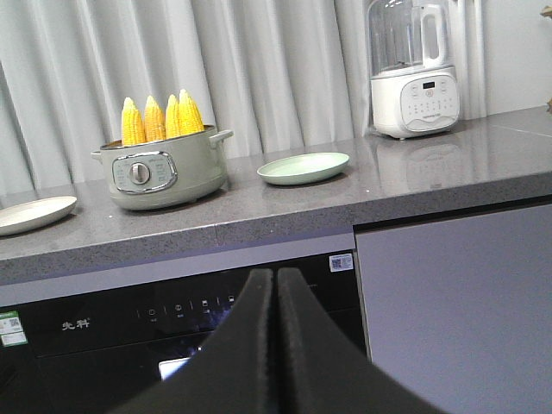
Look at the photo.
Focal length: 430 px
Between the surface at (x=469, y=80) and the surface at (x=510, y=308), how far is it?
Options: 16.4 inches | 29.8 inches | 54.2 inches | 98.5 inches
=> 29.8 inches
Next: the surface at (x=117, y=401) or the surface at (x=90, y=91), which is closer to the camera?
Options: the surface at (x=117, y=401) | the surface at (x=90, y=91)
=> the surface at (x=117, y=401)
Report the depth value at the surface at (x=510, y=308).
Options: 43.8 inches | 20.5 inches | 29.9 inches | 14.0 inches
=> 29.9 inches
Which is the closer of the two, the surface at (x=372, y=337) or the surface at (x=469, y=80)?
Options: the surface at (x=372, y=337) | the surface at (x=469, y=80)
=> the surface at (x=372, y=337)
